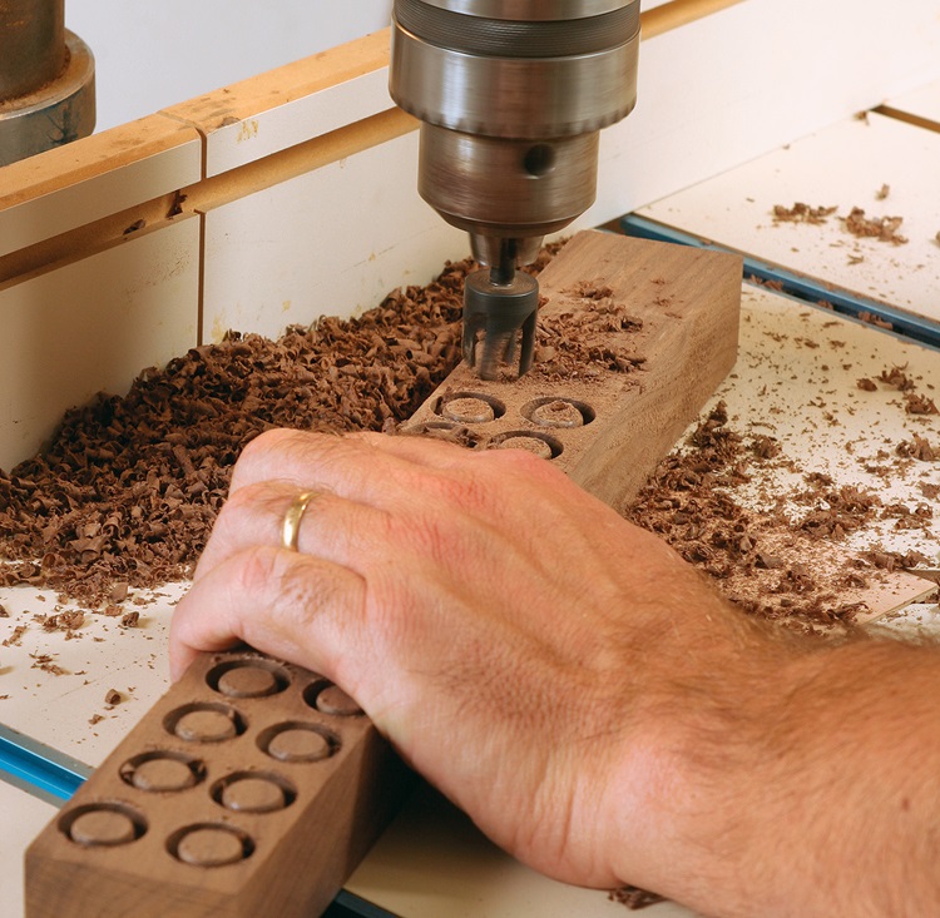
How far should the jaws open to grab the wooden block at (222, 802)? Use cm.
Something like 6.3 centimeters.
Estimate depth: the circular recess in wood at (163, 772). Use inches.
Roughly 22.2 inches from the viewpoint.
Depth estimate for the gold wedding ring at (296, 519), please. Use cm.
Roughly 60.2 centimeters from the viewpoint.
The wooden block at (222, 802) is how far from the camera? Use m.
0.556 meters.
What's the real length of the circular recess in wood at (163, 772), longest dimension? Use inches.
I'd guess 0.9 inches.
